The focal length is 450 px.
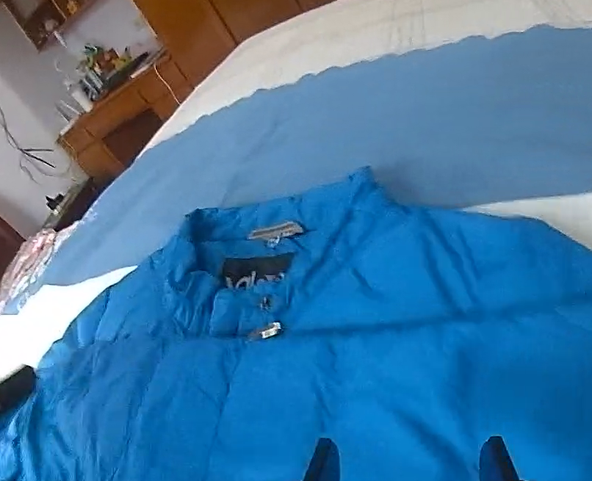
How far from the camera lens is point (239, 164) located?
46.9 centimetres

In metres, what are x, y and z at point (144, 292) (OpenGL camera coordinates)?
(-0.122, -0.036, -0.348)

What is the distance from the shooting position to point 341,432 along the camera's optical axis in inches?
7.02

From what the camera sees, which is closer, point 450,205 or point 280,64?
point 450,205

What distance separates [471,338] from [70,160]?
305.3 centimetres

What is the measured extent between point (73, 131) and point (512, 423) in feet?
9.812

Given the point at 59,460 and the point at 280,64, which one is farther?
the point at 280,64

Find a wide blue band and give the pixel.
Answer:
(518, 126)

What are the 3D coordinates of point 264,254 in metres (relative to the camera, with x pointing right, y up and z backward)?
(-0.022, -0.009, -0.320)

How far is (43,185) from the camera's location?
255.7 cm

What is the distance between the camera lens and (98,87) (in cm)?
269.1

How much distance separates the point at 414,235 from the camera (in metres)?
0.242

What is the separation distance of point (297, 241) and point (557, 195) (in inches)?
6.62

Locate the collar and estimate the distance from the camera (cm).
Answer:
(260,267), 31.1 cm

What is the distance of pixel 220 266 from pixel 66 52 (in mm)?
3123

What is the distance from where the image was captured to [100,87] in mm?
2690

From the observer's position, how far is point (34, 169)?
252.3 cm

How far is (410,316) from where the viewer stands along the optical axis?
211 millimetres

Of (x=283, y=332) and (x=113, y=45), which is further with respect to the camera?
(x=113, y=45)
